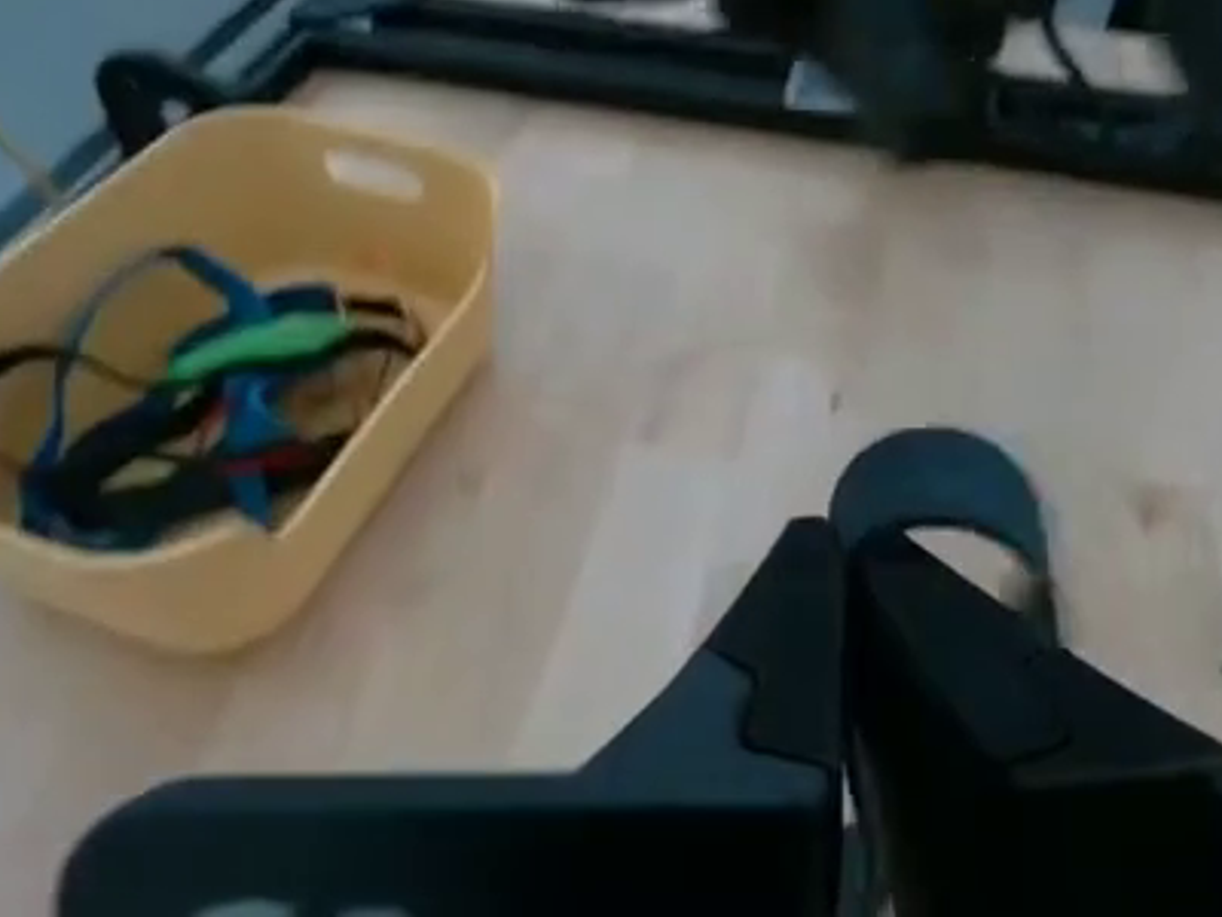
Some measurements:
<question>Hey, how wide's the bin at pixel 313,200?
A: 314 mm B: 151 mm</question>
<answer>B</answer>
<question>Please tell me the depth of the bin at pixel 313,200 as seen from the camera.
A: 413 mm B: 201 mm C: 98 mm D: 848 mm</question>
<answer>A</answer>
